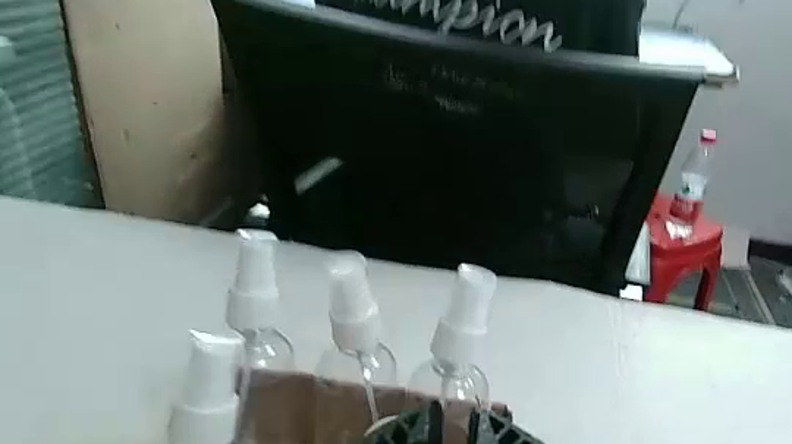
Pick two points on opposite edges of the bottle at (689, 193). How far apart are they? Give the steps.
Actual size: about 20.4 cm
Edges: (677, 237), (708, 129)
Apparent size = sqrt((708 - 677)^2 + (237 - 129)^2) = 112 px
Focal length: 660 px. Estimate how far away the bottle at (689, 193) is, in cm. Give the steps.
Depth = focal length * actual size / apparent size = 660 * 20.4 / 112 = 120.2 cm
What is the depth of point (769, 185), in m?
1.866
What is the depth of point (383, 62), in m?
0.602
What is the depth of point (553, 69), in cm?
56.0
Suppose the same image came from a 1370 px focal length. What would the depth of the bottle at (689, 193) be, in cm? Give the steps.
Depth = focal length * actual size / apparent size = 1370 * 20.4 / 112 = 249.5 cm
